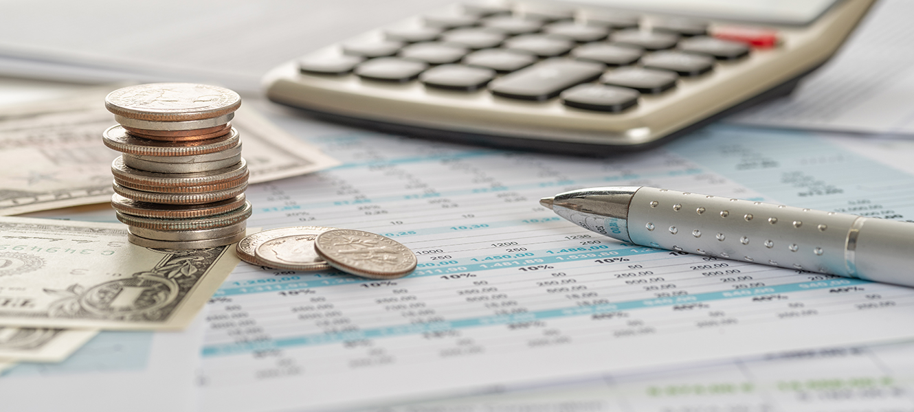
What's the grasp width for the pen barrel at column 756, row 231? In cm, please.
Around 1.0 cm, I'd say.
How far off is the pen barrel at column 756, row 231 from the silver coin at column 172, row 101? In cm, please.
Close to 10.3 cm.
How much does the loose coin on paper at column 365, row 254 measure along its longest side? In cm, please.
Estimated 1.8 cm.
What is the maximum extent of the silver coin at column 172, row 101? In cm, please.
2.3 cm.
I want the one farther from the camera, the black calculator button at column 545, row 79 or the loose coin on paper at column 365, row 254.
Looks like the black calculator button.
